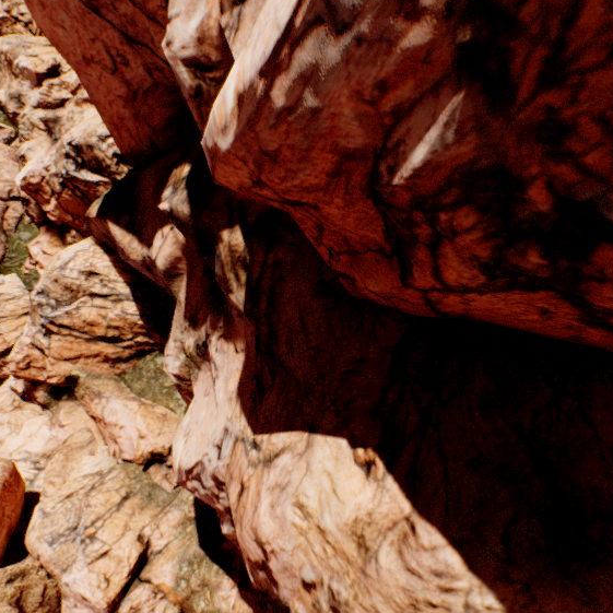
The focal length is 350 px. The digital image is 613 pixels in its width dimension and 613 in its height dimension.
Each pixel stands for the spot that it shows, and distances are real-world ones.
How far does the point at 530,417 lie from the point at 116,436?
1092 inches

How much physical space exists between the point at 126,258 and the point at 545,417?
25.0 meters

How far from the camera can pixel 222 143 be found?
6736 millimetres

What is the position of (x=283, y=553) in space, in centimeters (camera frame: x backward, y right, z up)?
(-937, -63, -678)

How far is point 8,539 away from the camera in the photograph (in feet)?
68.2

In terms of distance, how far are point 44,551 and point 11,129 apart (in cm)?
3922

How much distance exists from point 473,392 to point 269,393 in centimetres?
703

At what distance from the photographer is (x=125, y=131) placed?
2470 centimetres

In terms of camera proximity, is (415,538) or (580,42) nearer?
(580,42)

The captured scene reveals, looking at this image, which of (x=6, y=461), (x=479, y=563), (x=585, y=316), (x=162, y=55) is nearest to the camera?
(x=585, y=316)

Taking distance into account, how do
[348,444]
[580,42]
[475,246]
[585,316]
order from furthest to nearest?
[348,444] > [585,316] > [475,246] > [580,42]

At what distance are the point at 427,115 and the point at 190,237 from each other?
41.3 feet

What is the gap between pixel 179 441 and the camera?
17124 mm

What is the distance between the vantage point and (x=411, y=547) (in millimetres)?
6990

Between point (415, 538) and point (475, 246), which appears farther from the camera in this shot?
point (415, 538)

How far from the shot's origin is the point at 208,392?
693 inches

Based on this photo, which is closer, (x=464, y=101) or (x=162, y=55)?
(x=464, y=101)

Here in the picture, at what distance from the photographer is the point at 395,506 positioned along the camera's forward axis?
298 inches

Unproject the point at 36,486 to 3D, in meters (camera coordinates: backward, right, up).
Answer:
(-24.62, -19.24, -12.89)

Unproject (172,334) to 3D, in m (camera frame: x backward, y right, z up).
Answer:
(-20.54, -7.90, -1.71)

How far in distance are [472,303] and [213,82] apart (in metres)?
9.82

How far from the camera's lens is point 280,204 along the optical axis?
896 centimetres

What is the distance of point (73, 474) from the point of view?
2462 centimetres
